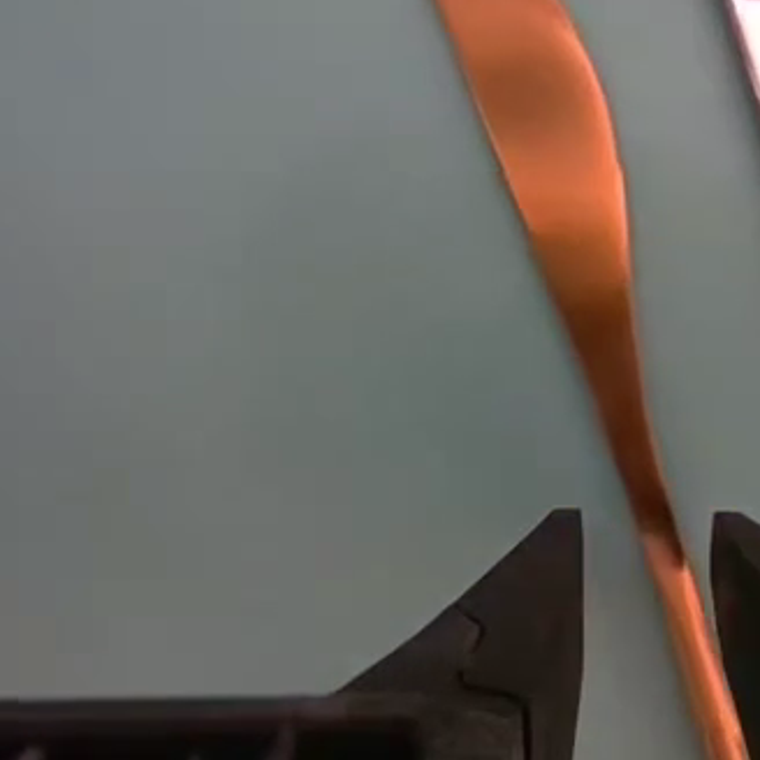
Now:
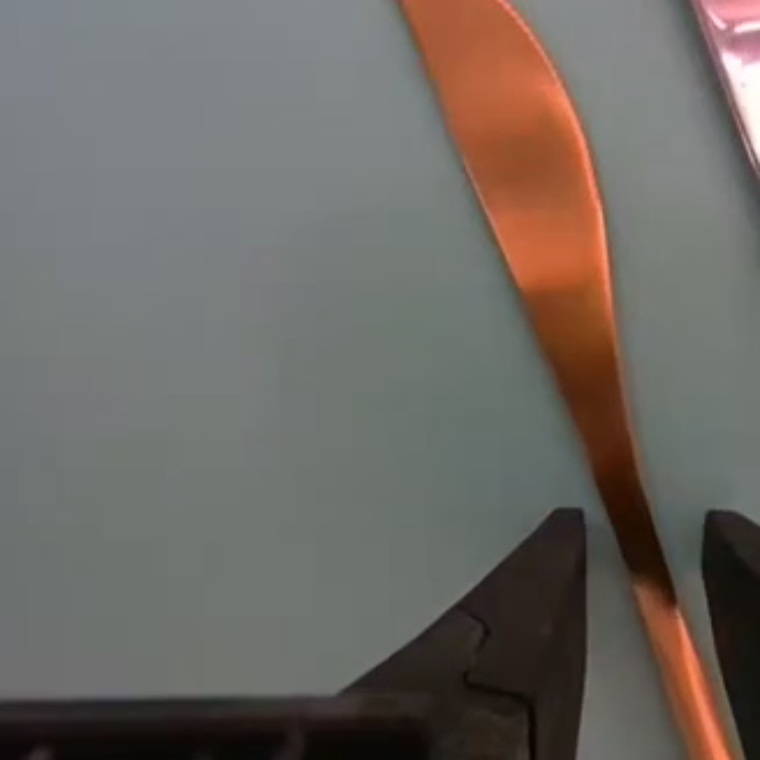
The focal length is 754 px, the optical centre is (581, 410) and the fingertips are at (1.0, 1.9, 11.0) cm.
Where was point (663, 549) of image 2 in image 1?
[673, 513]
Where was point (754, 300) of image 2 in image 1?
out of view
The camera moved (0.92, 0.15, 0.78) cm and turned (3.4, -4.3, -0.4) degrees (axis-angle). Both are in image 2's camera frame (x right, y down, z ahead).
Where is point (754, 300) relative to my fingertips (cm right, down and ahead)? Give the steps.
Match in image 1: out of view, so can't triangulate
Depth ≈ 10.0 cm
Right of the camera = (x − centre x) × depth / focal length = (754 − 581) × 10.0 / 754 = 2.3 cm
Down from the camera = (y − centre y) × depth / focal length = (300 − 410) × 10.0 / 754 = -1.5 cm
From the fingertips = (right, down, depth) − fingertips = (2.3, -1.5, 10.0) − (1.0, 1.9, 11.0) = (1.3, -3.4, -1.0) cm
Between the fingers? no
